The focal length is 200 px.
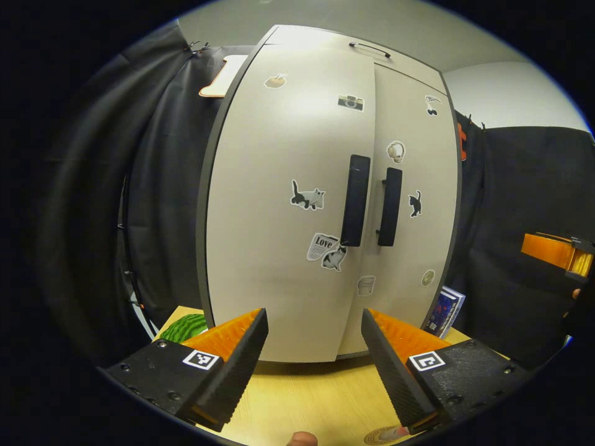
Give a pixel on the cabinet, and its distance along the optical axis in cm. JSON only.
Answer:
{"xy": [293, 204], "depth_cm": 26.5}

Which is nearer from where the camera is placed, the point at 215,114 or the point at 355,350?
the point at 355,350

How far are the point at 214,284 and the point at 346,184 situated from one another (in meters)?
0.263

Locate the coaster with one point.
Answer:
[383,436]

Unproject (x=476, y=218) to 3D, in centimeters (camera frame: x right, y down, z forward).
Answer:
(74.9, -2.7, 58.2)

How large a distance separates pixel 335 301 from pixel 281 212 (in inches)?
7.07

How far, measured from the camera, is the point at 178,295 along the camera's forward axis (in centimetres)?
64.0

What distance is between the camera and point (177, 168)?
571mm

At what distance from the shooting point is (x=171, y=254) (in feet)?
2.004

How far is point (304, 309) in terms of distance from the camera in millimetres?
288

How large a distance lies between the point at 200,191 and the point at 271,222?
122 mm

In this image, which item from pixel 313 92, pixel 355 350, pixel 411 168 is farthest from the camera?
pixel 355 350

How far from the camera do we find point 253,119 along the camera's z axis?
0.818 feet

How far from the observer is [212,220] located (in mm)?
266

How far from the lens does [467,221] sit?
0.591 m

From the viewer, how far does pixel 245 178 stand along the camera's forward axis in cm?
26.0

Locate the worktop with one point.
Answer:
(305, 396)

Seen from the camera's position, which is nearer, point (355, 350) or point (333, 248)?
point (333, 248)

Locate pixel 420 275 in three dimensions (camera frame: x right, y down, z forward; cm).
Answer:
(23.9, 11.9, 32.3)

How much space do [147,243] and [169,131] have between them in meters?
0.456
